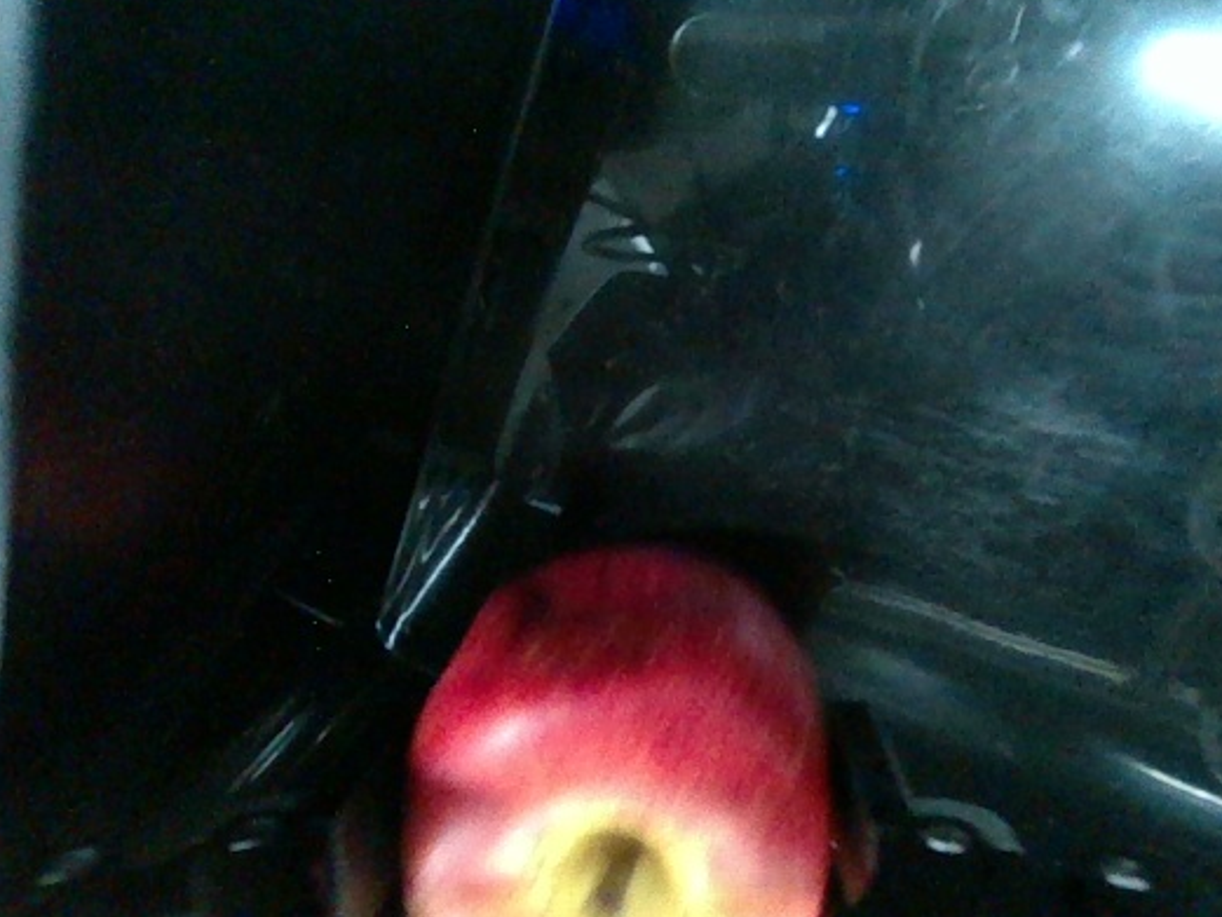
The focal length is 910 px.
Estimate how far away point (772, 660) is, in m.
0.141
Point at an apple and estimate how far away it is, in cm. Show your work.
Location: (618, 791)
Endpoints: (411, 762), (824, 762)
Apparent size = 824 - 411 = 413 px
True size ~ 6.1 cm
Distance from the camera = focal length * true size / apparent size = 910 * 6.1 / 413 = 13.4 cm
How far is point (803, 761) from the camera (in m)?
0.133
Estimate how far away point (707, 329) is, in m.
0.168
